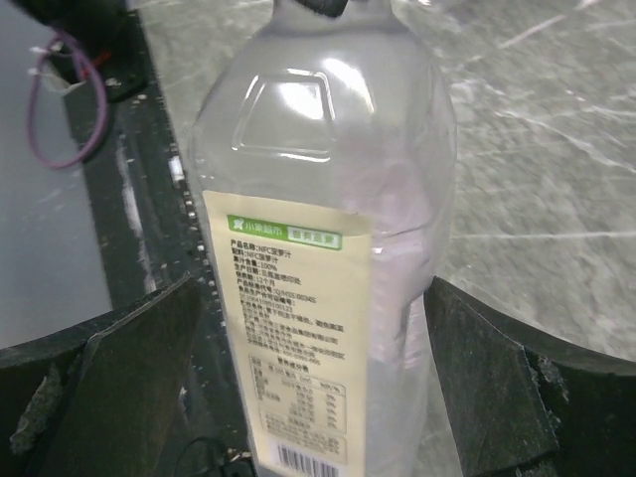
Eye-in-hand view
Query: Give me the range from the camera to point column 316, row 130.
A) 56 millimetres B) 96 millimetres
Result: B)
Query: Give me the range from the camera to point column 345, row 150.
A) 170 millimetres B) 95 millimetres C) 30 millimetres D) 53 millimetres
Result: B)
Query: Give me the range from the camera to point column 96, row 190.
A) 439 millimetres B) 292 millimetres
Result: A)
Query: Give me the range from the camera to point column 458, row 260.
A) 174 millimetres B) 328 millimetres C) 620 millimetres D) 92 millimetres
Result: B)
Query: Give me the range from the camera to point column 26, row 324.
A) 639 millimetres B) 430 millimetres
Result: B)
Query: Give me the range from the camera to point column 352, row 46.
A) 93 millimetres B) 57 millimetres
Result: A)
